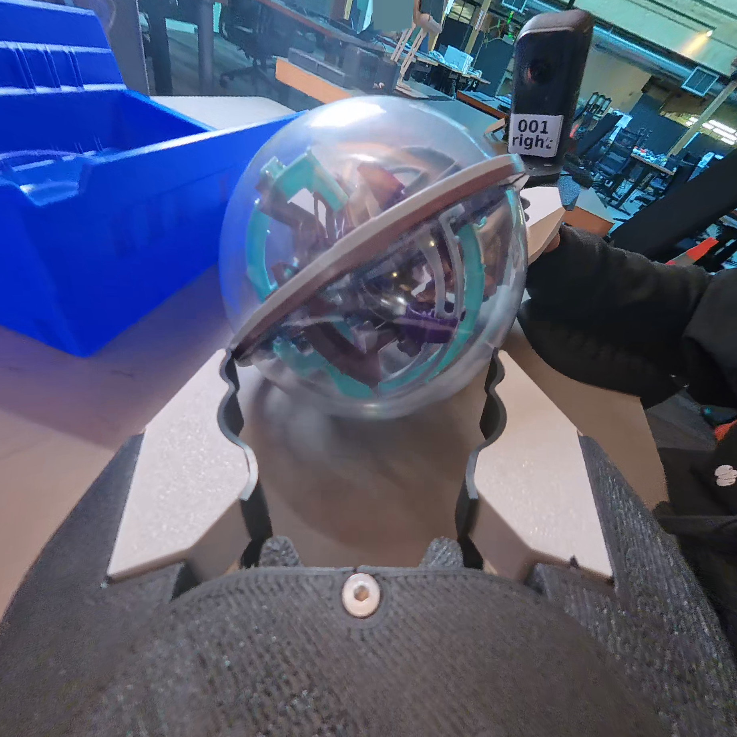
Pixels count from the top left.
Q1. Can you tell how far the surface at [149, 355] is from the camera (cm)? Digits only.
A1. 19.7

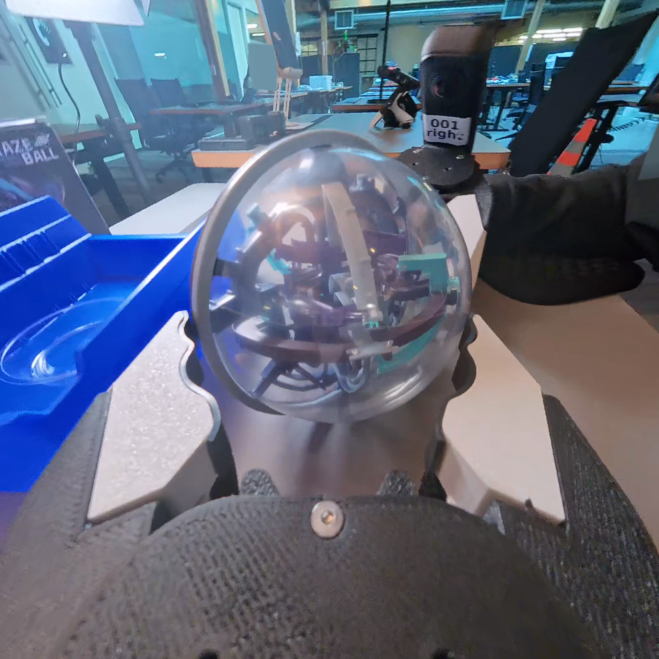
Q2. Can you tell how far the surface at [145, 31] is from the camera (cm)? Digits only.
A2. 404.9

